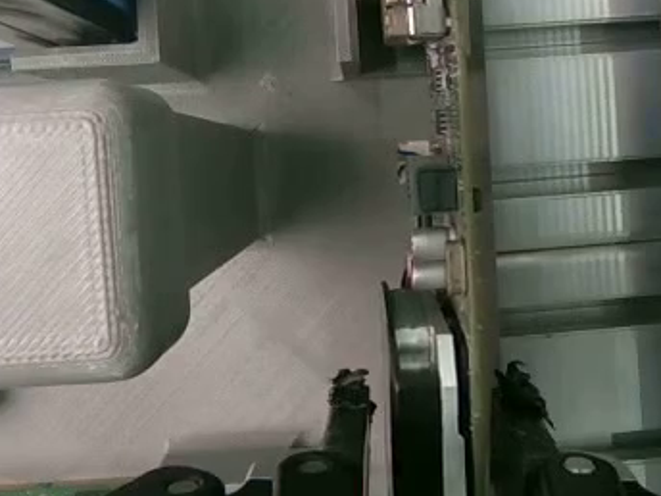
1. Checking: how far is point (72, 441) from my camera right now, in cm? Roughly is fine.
approx. 22 centimetres
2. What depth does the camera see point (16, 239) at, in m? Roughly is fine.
approx. 0.07 metres
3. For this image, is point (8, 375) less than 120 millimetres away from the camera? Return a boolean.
true
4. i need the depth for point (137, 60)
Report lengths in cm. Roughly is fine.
approx. 17 centimetres
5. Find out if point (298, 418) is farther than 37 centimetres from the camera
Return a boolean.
false
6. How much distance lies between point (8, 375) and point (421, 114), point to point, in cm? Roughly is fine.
approx. 15 centimetres
